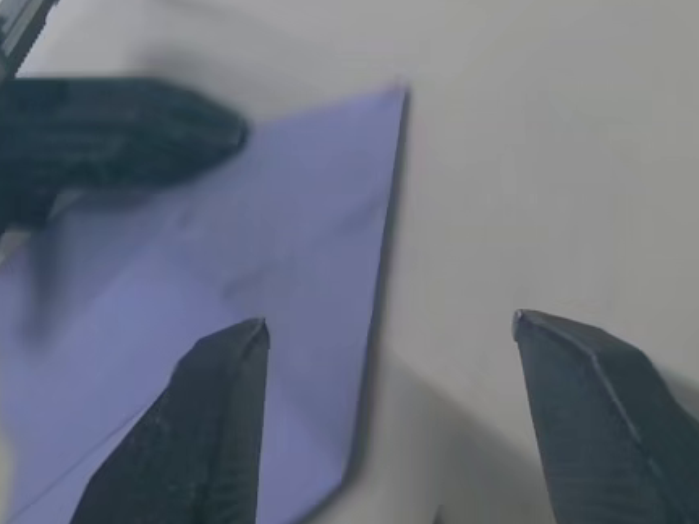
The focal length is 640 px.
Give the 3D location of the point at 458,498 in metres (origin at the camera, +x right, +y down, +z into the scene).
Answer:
(0.019, 0.042, 0.110)

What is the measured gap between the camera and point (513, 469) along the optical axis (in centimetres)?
10.7

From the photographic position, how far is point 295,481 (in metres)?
0.12

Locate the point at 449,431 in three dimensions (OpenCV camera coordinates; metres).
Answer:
(0.019, 0.031, 0.117)

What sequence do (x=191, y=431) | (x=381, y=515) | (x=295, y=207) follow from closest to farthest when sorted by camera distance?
(x=191, y=431)
(x=381, y=515)
(x=295, y=207)

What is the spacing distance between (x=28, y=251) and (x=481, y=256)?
0.507ft

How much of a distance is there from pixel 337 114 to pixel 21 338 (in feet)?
0.40

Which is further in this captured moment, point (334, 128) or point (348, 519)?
point (334, 128)

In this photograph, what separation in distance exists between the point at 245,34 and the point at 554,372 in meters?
0.16

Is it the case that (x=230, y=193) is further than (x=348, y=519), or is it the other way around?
(x=230, y=193)

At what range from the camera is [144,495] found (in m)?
0.06

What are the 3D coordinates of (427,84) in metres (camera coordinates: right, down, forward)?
(0.020, -0.045, 0.161)

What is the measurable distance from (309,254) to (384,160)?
0.03 meters

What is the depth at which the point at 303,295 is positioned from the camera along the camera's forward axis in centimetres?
14.7

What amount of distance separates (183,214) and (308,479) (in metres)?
0.09

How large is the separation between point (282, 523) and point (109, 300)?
0.304 feet

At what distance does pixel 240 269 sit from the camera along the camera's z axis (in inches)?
6.37

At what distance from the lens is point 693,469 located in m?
0.06

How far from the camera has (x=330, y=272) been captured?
146 mm

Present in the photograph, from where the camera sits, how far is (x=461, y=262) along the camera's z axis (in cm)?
13.3

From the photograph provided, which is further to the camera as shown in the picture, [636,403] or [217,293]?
[217,293]

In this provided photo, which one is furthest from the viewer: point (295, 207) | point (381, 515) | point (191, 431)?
point (295, 207)

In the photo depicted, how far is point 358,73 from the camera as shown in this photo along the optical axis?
173 millimetres
